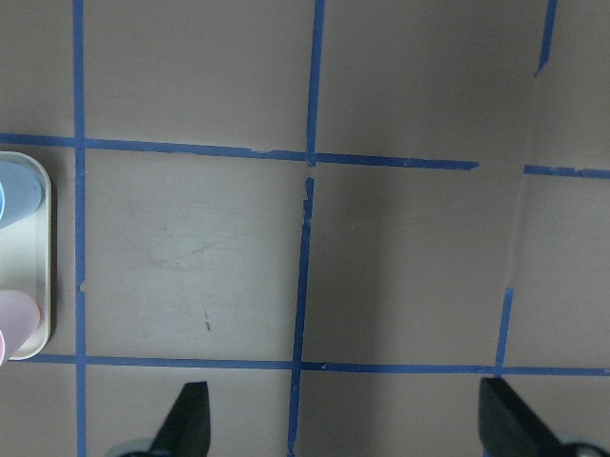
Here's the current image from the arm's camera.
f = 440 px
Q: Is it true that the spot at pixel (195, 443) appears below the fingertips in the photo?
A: yes
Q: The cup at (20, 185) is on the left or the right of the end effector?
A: left
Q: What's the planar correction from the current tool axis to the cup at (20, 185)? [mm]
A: 281 to the left and 71 up
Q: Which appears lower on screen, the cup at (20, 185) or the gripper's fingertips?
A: the gripper's fingertips
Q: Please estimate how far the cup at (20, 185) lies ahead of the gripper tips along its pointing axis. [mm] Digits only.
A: 257
